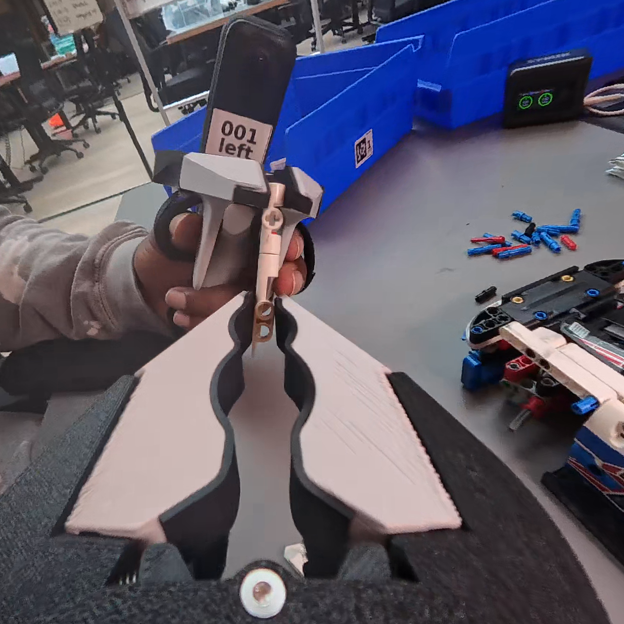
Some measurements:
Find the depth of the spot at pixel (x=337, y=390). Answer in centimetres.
approx. 9.1 cm
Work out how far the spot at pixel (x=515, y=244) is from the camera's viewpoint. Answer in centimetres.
approx. 34.2 cm
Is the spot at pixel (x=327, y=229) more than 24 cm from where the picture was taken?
yes
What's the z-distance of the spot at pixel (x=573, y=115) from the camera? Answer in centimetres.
approx. 48.5 cm
